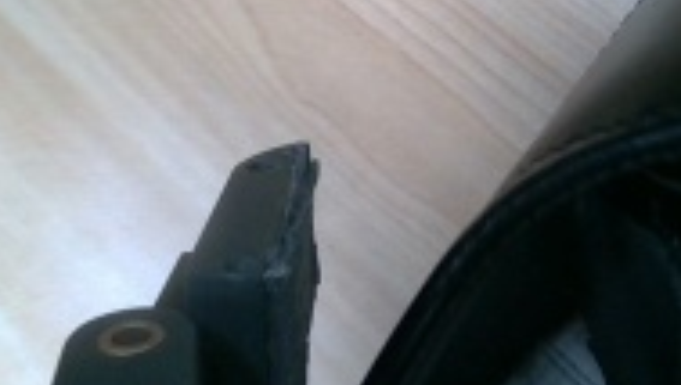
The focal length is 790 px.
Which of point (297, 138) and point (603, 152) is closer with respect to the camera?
point (603, 152)

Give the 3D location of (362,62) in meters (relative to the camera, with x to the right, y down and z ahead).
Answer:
(0.005, -0.028, 0.169)

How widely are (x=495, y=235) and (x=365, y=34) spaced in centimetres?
10.9

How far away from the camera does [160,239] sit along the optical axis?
0.613 feet

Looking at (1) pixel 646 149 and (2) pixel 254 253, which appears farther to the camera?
(2) pixel 254 253

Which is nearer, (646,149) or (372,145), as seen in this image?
(646,149)

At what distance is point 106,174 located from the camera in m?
0.192

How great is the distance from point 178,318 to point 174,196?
0.380ft

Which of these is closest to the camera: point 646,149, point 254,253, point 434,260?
point 646,149

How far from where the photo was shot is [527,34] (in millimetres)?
157

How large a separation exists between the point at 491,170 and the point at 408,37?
0.110 feet

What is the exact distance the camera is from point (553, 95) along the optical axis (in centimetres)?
15.5

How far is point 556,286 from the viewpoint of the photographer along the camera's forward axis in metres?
0.132

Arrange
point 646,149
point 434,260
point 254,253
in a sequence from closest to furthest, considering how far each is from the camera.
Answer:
point 646,149
point 254,253
point 434,260

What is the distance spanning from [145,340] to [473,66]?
10.8 centimetres

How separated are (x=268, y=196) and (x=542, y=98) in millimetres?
84

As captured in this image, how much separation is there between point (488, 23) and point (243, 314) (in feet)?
0.343

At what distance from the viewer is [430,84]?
0.537 feet

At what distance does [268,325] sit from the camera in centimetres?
7.5

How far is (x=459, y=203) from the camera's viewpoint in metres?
0.161

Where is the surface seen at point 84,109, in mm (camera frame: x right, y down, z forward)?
(-62, -20, 195)

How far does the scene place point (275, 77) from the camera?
0.579 ft

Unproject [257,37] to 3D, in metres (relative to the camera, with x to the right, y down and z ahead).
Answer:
(-0.018, -0.035, 0.178)
